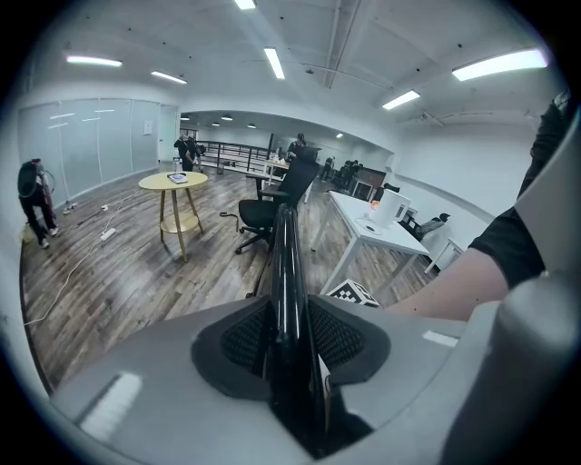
Could you tell me how far apart the spot at (x=233, y=119) and the spot at (x=384, y=158) really are? Tell me briefly. -> About 594cm apart.
Given the spot at (x=384, y=158) and the spot at (x=381, y=228), return the one closer to the camera. Answer in a sentence. -> The spot at (x=381, y=228) is closer to the camera.
Distance from camera to the spot at (x=233, y=119) minus distance to the spot at (x=359, y=260): what is it? Tell me briefly. -> Close to 238cm.
depth from camera for the spot at (x=258, y=127)
Tell me briefly. -> Estimated at 429cm.
Distance, the spot at (x=381, y=228) to the spot at (x=223, y=231)? Tell me briefly. -> roughly 169cm
